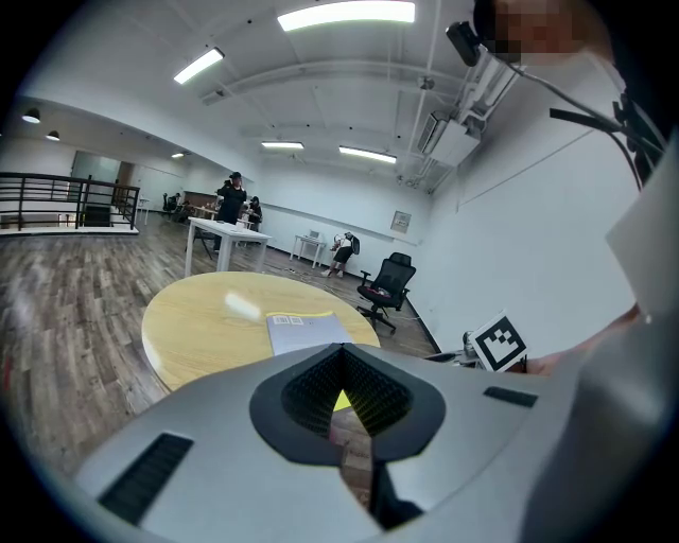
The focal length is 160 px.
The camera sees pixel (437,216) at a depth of 11.0 ft.
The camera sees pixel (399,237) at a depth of 14.3 ft.
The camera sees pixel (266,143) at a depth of 10.6 ft.
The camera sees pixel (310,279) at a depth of 10.7 ft.
